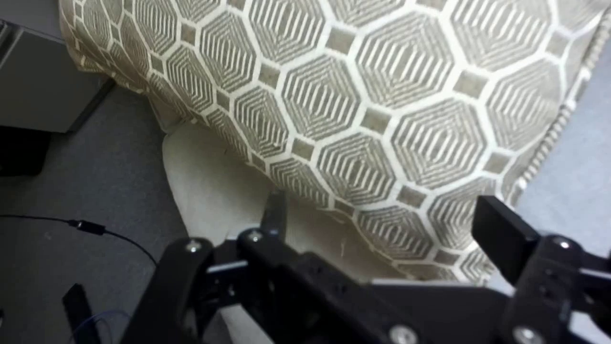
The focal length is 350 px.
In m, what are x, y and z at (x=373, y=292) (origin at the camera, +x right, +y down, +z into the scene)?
(0.016, 0.029, 0.084)

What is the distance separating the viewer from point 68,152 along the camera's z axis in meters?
1.482

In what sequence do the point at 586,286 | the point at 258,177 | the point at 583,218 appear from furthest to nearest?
the point at 258,177 → the point at 583,218 → the point at 586,286

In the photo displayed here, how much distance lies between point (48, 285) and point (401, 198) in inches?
70.50

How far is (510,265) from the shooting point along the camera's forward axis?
0.131 metres

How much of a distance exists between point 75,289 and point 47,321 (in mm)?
264

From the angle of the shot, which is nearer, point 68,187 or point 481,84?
point 481,84

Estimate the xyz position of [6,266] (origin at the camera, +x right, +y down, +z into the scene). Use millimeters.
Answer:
(-1420, 443, 1652)

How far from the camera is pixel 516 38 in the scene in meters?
0.156

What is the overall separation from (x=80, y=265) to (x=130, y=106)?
26.12 inches

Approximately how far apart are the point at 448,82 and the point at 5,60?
4.544ft

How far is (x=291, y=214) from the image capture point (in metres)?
0.318

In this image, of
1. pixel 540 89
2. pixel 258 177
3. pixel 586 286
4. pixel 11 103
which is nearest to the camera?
pixel 586 286

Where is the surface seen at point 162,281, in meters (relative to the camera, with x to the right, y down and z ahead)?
(-0.039, 0.029, 0.093)

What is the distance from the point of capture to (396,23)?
0.164 m

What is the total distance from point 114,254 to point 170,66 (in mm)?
1277

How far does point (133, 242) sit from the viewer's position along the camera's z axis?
4.102ft

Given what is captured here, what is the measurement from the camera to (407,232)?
195 millimetres

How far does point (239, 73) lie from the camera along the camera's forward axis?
0.206 m

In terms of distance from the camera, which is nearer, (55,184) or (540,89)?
(540,89)

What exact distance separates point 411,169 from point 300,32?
0.091 metres

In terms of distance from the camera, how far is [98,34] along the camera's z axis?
1.009 ft

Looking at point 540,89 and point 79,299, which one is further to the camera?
point 79,299
